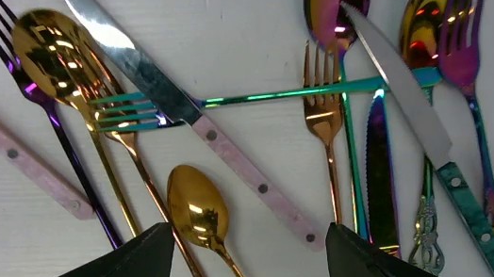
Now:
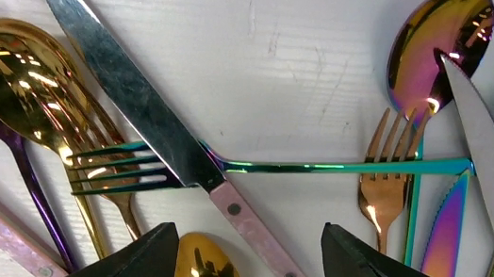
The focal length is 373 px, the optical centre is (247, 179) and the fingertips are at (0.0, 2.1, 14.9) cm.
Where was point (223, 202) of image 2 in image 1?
[202, 131]
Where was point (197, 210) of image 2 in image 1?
[184, 142]
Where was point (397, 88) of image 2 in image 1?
[314, 28]
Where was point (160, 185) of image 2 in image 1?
[155, 124]
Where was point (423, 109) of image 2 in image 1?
[336, 40]
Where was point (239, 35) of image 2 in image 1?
[198, 9]
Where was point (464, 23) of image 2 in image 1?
out of view
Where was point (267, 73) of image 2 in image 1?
[221, 33]
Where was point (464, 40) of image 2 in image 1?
out of view
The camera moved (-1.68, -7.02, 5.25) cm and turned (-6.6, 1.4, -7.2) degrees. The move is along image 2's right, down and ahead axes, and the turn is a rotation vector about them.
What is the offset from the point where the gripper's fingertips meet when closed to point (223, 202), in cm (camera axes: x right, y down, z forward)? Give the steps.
Same point in image 1: (202, 131)
Lens distortion: small
With the camera's turn undone = (202, 131) rotated by (6.6, -1.4, 7.2) degrees = (201, 80)
Parallax in y = 80 - 202 = -122 px
Pixels from centre = 80 - 179 = -99 px
Depth = (focal length * move down - pixels from centre * move ahead) / parallax = (373 * (-7.02) - (-99) * 5.25) / (-122) = (-2618.46 - (-519.75)) / (-122) = -2098.71 / (-122) = 17.2 cm
Right of the camera = (x - centre x) * depth / focal length = (223 - 247) * 17.2 / 373 = -1.1 cm
Down from the camera = (y - centre y) * depth / focal length = (202 - 179) * 17.2 / 373 = 1.1 cm
From the fingertips = (right, down, depth) - fingertips = (-1.1, 1.1, 17.2) - (0.0, 2.1, 14.9) = (-1.1, -1.0, 2.3) cm
Between the fingers? no
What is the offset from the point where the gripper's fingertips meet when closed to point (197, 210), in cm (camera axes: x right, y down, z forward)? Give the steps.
Same point in image 1: (184, 142)
Lens distortion: small
With the camera's turn undone = (184, 142) rotated by (6.6, -1.4, 7.2) degrees = (181, 89)
Parallax in y = 89 - 210 = -121 px
Pixels from centre = 89 - 179 = -90 px
Depth = (focal length * move down - pixels from centre * move ahead) / parallax = (373 * (-7.02) - (-90) * 5.25) / (-121) = (-2618.46 - (-472.5)) / (-121) = -2145.96 / (-121) = 17.7 cm
Right of the camera = (x - centre x) * depth / focal length = (197 - 247) * 17.7 / 373 = -2.4 cm
Down from the camera = (y - centre y) * depth / focal length = (210 - 179) * 17.7 / 373 = 1.5 cm
From the fingertips = (right, down, depth) - fingertips = (-2.4, 1.5, 17.7) - (0.0, 2.1, 14.9) = (-2.4, -0.6, 2.8) cm
Between the fingers? no
